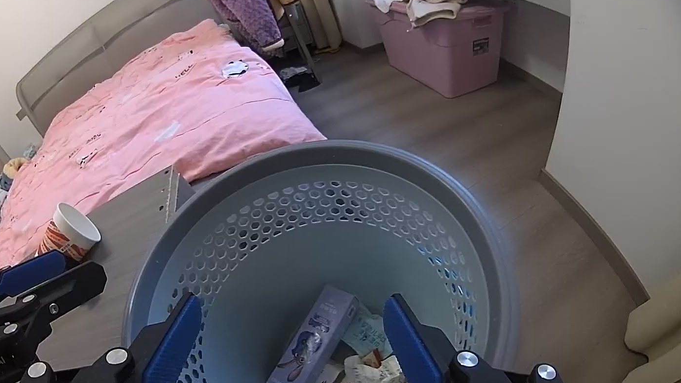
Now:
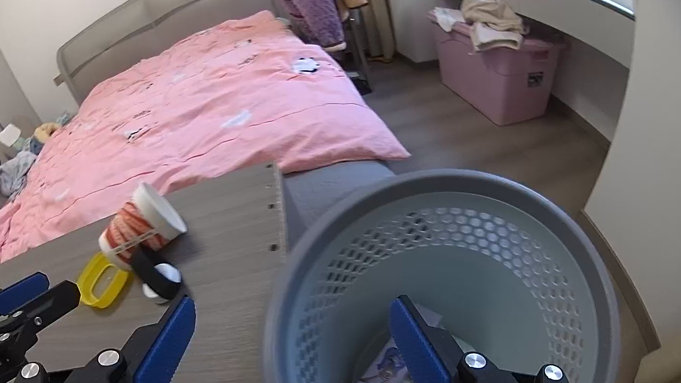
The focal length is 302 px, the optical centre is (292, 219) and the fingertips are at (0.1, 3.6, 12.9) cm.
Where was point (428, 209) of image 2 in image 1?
[303, 185]
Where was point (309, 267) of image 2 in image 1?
[168, 256]
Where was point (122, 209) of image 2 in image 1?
[47, 228]
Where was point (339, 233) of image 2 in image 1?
[200, 219]
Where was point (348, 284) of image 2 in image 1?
[228, 271]
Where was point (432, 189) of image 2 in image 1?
[302, 164]
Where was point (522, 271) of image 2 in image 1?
[418, 241]
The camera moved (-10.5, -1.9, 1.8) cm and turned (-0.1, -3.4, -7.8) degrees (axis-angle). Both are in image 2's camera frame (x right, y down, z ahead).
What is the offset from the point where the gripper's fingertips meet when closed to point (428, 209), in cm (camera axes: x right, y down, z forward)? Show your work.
In image 1: (303, 185)
Lens distortion: too large to triangulate
Depth ≈ 25.2 cm
Right of the camera ≈ 12.2 cm
Down from the camera ≈ -0.9 cm
From the fingertips = (right, down, depth) - fingertips = (12.2, -0.9, 25.2) - (0.1, 3.6, 12.9) = (12.1, -4.5, 12.3) cm
Between the fingers? no
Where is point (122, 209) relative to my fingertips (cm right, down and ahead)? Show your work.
In image 1: (47, 228)
Lens distortion: too large to triangulate
Depth ≈ 27.9 cm
Right of the camera ≈ -17.8 cm
Down from the camera ≈ -1.1 cm
From the fingertips = (right, down, depth) - fingertips = (-17.8, -1.1, 27.9) - (0.1, 3.6, 12.9) = (-17.9, -4.7, 15.0) cm
Between the fingers? no
